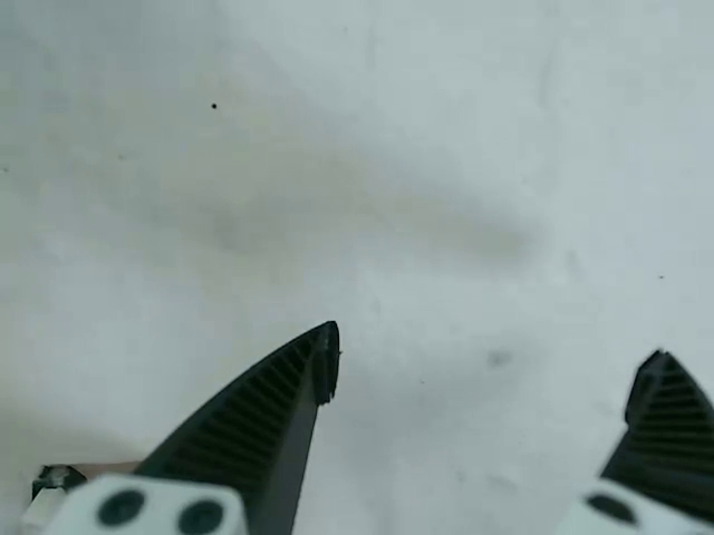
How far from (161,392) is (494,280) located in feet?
0.408

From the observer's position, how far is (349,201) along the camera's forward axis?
0.461 feet

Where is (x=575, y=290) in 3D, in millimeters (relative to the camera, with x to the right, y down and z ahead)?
(61, 7, 147)

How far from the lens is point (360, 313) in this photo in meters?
0.158

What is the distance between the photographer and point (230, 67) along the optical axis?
0.127 meters

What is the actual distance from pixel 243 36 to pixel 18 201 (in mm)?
87

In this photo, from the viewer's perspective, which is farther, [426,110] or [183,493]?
[426,110]

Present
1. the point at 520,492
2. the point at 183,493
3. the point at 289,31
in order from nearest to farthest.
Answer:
the point at 183,493
the point at 289,31
the point at 520,492

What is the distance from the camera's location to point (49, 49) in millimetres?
129

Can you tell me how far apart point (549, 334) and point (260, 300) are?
0.091 m

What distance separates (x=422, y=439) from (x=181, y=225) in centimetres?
11.1

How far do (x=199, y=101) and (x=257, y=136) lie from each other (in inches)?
0.66

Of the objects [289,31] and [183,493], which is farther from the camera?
[289,31]

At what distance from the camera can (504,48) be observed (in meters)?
0.119

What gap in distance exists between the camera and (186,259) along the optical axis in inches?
6.10

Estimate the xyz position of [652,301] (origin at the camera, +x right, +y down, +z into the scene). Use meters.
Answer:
(0.083, 0.010, 0.147)

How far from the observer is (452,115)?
0.127 meters

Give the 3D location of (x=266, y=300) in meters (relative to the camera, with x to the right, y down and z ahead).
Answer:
(-0.032, 0.010, 0.159)

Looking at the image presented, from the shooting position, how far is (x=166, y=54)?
0.127m

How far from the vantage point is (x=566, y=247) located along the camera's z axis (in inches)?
5.56

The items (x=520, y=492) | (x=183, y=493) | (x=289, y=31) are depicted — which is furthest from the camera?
(x=520, y=492)

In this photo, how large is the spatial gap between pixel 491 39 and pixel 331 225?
6.3cm

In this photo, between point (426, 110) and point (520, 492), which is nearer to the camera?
point (426, 110)
